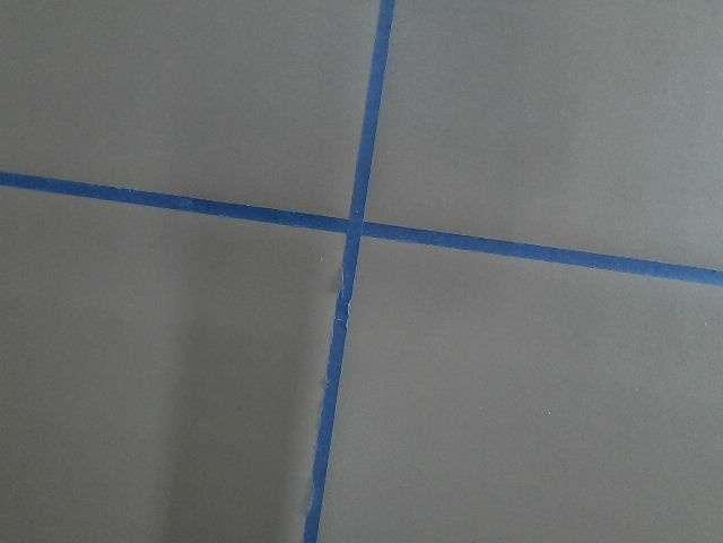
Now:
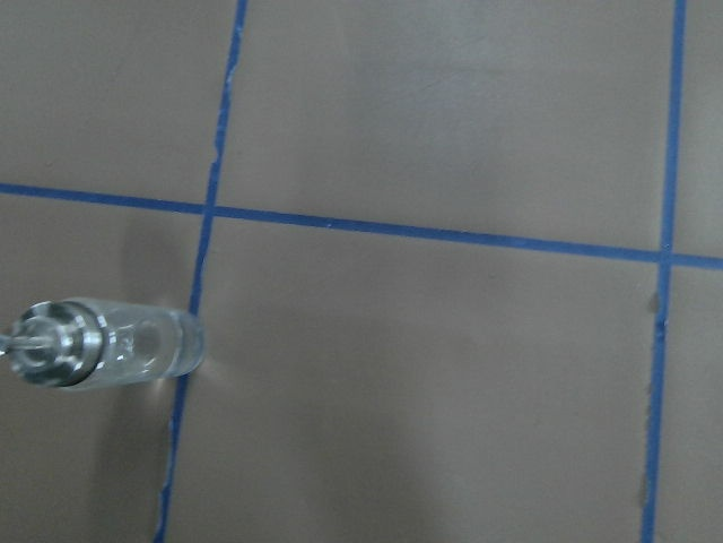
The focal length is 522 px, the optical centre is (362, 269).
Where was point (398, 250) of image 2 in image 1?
[41, 208]
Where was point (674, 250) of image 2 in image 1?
[366, 218]
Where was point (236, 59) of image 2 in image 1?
out of view
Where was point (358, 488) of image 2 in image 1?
out of view
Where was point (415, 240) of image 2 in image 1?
[61, 196]
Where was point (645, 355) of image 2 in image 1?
[323, 342]
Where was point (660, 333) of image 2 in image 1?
[341, 317]
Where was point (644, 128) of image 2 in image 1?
[343, 64]
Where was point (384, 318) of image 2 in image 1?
[23, 291]
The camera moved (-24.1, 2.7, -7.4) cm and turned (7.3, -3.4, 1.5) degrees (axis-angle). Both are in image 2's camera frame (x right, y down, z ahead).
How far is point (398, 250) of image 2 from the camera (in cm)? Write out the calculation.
Same point in image 1: (41, 208)
Lens distortion: small
With the camera's turn undone = (41, 208) rotated by (-7.3, 3.4, -1.5) degrees = (83, 283)
Disparity in x = 83 − 398 = -315 px
Pixels from centre = 83 − 362 = -279 px
Depth = (focal length × move right − pixels from centre × move ahead) ÷ disparity = (522 × (-24.1) − (-279) × (-7.4)) ÷ (-315) = (-12580.2 − 2064.6) ÷ (-315) = -14644.8 ÷ (-315) = 46.5 cm
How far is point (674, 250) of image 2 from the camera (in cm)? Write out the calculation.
Same point in image 1: (366, 218)
Lens distortion: small
With the camera's turn undone = (366, 218) rotated by (-7.3, 3.4, -1.5) degrees = (397, 284)
Disparity in x = 397 − 674 = -277 px
Pixels from centre = 397 − 362 = 35 px
Depth = (focal length × move right − pixels from centre × move ahead) ÷ disparity = (522 × (-24.1) − 35 × (-7.4)) ÷ (-277) = (-12580.2 − (-259)) ÷ (-277) = -12321.2 ÷ (-277) = 44.5 cm
